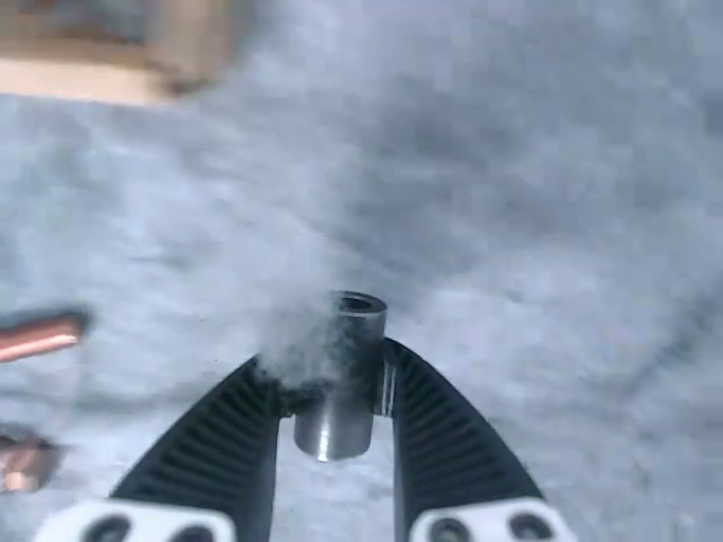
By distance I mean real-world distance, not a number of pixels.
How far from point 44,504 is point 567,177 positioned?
0.197 meters

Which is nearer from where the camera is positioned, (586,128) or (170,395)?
(586,128)

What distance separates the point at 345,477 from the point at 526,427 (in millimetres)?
59

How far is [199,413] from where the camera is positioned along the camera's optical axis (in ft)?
0.319

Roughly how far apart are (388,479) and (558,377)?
0.205 ft

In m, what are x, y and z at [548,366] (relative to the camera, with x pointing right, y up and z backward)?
(0.050, -0.027, -0.145)

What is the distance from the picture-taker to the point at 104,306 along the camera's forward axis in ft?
0.479

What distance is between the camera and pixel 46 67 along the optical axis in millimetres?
96

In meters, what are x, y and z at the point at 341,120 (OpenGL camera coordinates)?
(-0.007, 0.037, -0.124)

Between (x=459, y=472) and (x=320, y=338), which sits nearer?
(x=459, y=472)

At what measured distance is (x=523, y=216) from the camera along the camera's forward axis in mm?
130

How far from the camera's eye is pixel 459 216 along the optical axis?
131 millimetres

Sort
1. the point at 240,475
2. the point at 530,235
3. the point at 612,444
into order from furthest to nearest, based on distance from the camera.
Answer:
the point at 612,444, the point at 530,235, the point at 240,475

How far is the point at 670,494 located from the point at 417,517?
0.120 meters

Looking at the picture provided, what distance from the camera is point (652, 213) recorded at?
0.419 feet

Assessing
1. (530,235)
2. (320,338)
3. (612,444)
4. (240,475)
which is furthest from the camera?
(612,444)

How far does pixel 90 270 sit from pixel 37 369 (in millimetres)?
41

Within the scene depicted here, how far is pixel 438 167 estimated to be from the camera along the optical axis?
0.126 metres

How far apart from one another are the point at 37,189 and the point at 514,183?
0.124 metres

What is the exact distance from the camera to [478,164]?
12.6 centimetres

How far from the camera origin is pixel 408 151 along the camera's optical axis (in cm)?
12.5

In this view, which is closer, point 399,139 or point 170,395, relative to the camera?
point 399,139

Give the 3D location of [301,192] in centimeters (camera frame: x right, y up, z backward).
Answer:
(-1.8, 2.0, -13.1)
